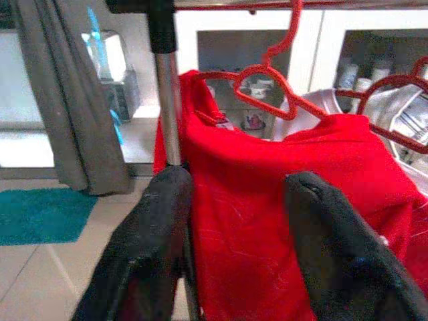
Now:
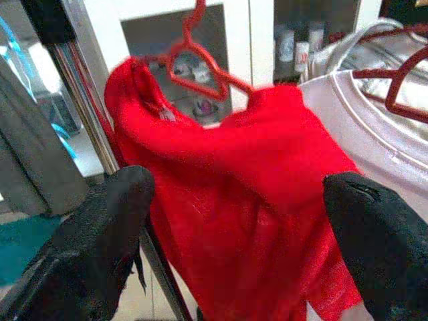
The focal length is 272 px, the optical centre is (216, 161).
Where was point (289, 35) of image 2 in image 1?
[352, 69]
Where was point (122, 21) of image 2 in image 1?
[198, 32]
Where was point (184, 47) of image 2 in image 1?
[260, 69]
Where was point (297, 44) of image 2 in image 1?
[359, 79]
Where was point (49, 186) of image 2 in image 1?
[95, 165]
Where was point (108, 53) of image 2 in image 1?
[178, 57]
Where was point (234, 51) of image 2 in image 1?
[295, 75]
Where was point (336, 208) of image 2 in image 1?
on the gripper
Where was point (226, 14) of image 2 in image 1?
[295, 40]
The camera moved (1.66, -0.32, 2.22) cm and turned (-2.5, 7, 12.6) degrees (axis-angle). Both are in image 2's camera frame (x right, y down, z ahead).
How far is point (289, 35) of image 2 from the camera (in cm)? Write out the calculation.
In image 1: (352, 69)
Lens distortion: small
Without the rotation = (352, 69) rotated by (2.5, -7, -12.6) degrees = (291, 37)
Shift in x = 291 - 289 = 2 px, too small to triangulate
Depth by eye ≈ 82.3 cm
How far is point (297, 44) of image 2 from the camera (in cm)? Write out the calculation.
In image 1: (359, 79)
Lens distortion: small
Without the rotation = (359, 79) rotated by (2.5, -7, -12.6) degrees = (300, 46)
Shift in x = 300 - 297 = 3 px, too small to triangulate
Depth by eye ≈ 76.5 cm
